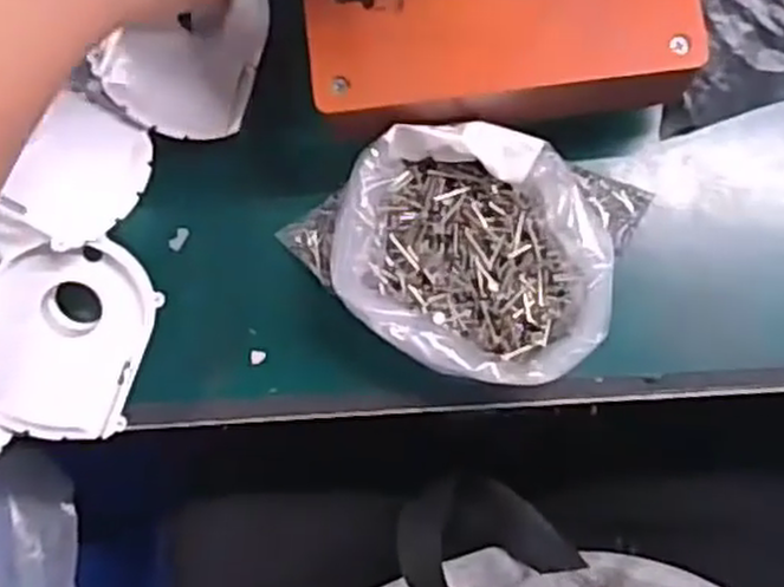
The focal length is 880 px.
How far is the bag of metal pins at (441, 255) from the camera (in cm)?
36.4
